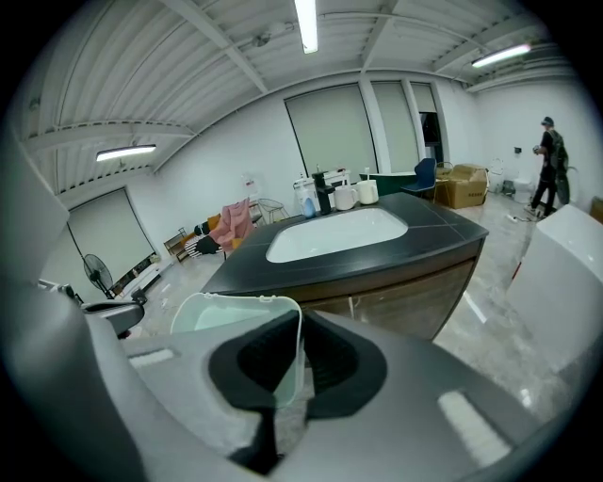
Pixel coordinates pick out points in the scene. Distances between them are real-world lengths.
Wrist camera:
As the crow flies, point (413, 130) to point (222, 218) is 4.36 meters.
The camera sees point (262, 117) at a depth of 2.30 meters.
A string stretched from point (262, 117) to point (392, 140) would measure 2.75 meters.
